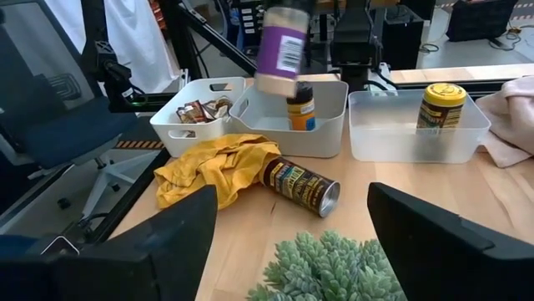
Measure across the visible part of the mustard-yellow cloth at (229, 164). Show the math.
Real size ≈ 19.4 cm
Edges: (159, 203), (272, 142)
Size in pixels = √((272 - 159)² + (203 - 142)²) = 128 px
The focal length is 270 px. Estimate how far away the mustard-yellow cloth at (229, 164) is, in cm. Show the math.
Distance from the camera = focal length × real size / size in pixels = 270 × 19.4 / 128 = 40.9 cm
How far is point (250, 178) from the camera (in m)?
0.39
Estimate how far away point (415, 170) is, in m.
0.41
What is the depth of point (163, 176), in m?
0.45
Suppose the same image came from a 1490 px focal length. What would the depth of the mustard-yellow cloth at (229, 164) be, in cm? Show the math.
Distance from the camera = focal length × real size / size in pixels = 1490 × 19.4 / 128 = 225.8 cm
